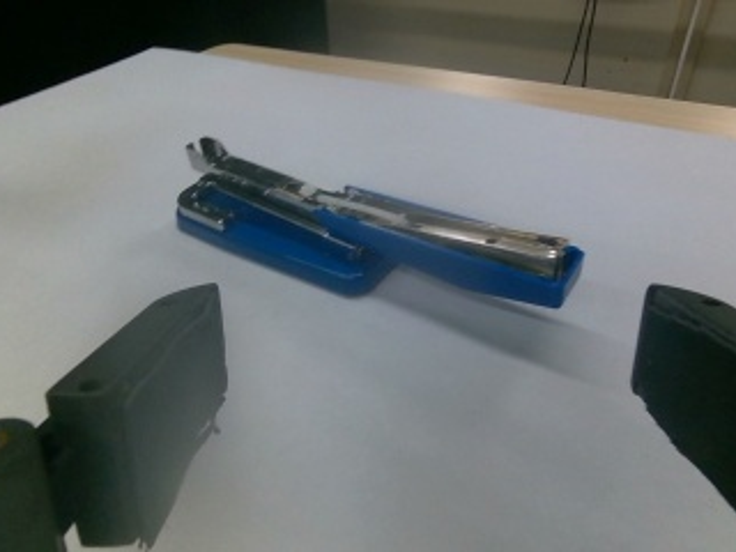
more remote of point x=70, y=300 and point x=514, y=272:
Point x=70, y=300
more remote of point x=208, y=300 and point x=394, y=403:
Point x=394, y=403
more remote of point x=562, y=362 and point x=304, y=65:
Point x=304, y=65
